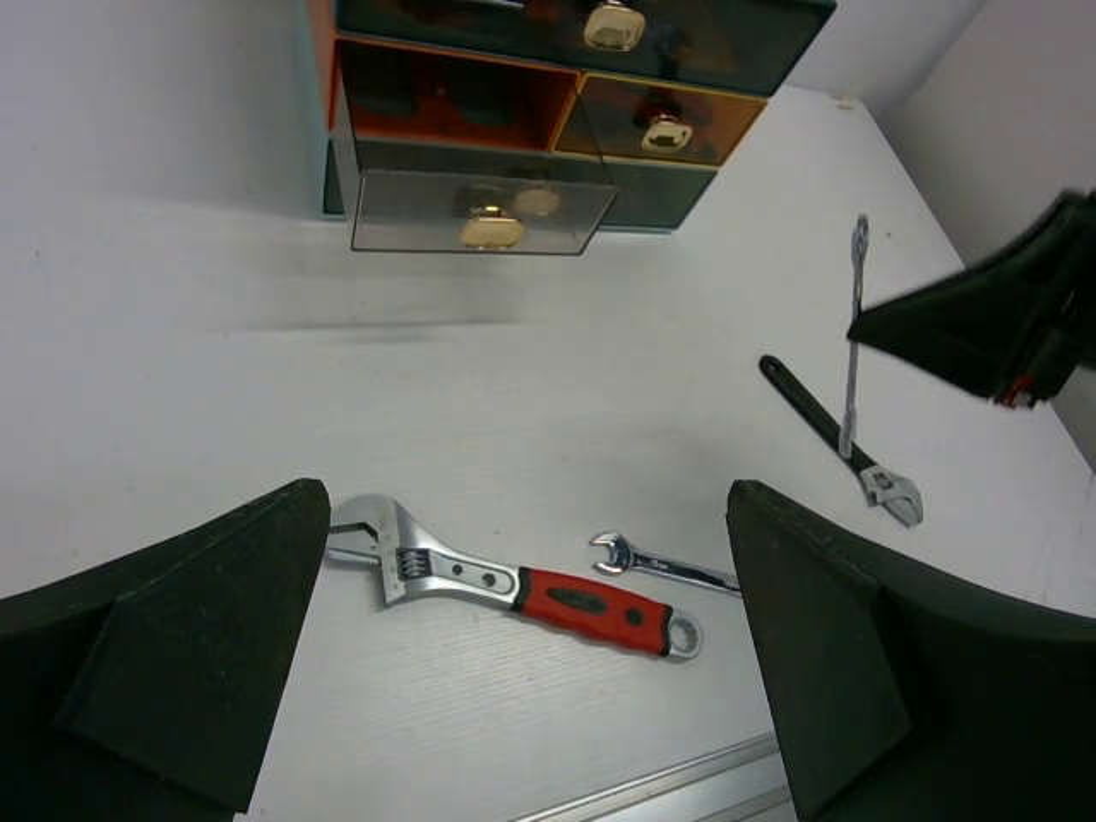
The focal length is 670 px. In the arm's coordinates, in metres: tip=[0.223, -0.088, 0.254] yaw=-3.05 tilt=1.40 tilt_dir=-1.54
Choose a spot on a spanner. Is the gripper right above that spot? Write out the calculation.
Spanner: at (374, 531)
Going straight down, the gripper lands at: (384, 673)
Error right in the image ≈ -0.017 m
Error up in the image ≈ 0.078 m
Image right, in the arm's axes = (cos(yaw), sin(yaw)) = (cos(-3.05), sin(-3.05)) = (-0.996, -0.091)
Image up, in the arm's axes = (-sin(yaw), cos(yaw)) = (0.091, -0.996)
Move = error right · image right + error up · image up = -0.017 · (-0.996, -0.091) + 0.078 · (0.091, -0.996) = (0.024, -0.076) m
New position = tip + move = (0.223, -0.088) + (0.024, -0.076) = (0.247, -0.164) m
Length of the move = √(0.024² + (-0.076)²) = 0.080 m
Lined up (within 0.02 m)? 0.080 ≥ 0.02, so no
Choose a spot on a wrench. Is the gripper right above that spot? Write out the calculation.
Wrench: at (625, 557)
Going straight down, the gripper lands at: (384, 673)
Error right in the image ≈ 0.153 m
Error up in the image ≈ 0.083 m
Image right, in the arm's axes = (cos(yaw), sin(yaw)) = (cos(-3.05), sin(-3.05)) = (-0.996, -0.091)
Image up, in the arm's axes = (-sin(yaw), cos(yaw)) = (0.091, -0.996)
Move = error right · image right + error up · image up = 0.153 · (-0.996, -0.091) + 0.083 · (0.091, -0.996) = (-0.145, -0.097) m
New position = tip + move = (0.223, -0.088) + (-0.145, -0.097) = (0.078, -0.185) m
Length of the move = √((-0.145)² + (-0.097)²) = 0.174 m
Lined up (within 0.02 m)? 0.174 ≥ 0.02, so no
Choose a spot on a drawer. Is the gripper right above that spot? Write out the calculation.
Drawer: at (641, 120)
Going straight down, the gripper lands at: (384, 673)
Error right in the image ≈ 0.129 m
Error up in the image ≈ 0.379 m
Image right, in the arm's axes = (cos(yaw), sin(yaw)) = (cos(-3.05), sin(-3.05)) = (-0.996, -0.091)
Image up, in the arm's axes = (-sin(yaw), cos(yaw)) = (0.091, -0.996)
Move = error right · image right + error up · image up = 0.129 · (-0.996, -0.091) + 0.379 · (0.091, -0.996) = (-0.094, -0.389) m
New position = tip + move = (0.223, -0.088) + (-0.094, -0.389) = (0.129, -0.477) m
Length of the move = √((-0.094)² + (-0.389)²) = 0.400 m
Lined up (within 0.02 m)? 0.400 ≥ 0.02, so no
